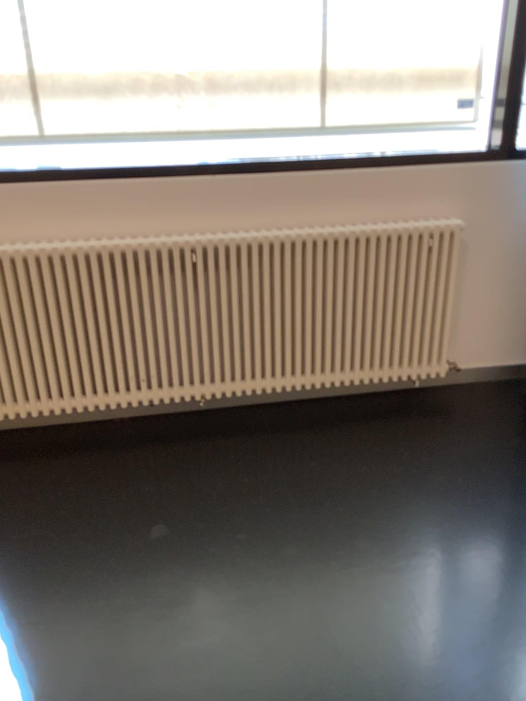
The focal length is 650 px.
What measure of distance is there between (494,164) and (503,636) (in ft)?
6.13

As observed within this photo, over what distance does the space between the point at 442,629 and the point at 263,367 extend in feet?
4.50

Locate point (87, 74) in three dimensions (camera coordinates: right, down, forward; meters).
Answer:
(-0.68, -1.07, 2.49)

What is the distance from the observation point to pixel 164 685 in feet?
5.76

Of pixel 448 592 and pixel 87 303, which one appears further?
pixel 87 303

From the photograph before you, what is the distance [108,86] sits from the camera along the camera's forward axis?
2.53 metres

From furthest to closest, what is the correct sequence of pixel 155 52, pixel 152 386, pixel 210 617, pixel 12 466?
pixel 152 386 → pixel 12 466 → pixel 155 52 → pixel 210 617

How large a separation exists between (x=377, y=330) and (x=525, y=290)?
78cm

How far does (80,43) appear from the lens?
2433 mm

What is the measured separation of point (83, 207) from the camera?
2581mm

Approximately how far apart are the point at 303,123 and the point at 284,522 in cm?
165

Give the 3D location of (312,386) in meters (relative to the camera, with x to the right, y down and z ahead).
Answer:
(0.23, 0.16, 2.99)

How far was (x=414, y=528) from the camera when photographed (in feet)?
7.47

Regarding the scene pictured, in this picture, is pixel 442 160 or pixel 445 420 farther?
pixel 445 420

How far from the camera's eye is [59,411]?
2829 mm

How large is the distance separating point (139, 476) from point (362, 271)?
49.7 inches

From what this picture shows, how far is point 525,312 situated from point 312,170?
130cm

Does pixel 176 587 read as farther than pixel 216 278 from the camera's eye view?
No

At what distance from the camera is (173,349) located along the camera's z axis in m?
2.83

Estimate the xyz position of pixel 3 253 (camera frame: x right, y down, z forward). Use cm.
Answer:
(-99, -37, 247)

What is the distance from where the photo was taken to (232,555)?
85.8 inches

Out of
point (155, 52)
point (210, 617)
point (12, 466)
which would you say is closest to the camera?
point (210, 617)

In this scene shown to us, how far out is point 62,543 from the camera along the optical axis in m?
2.25
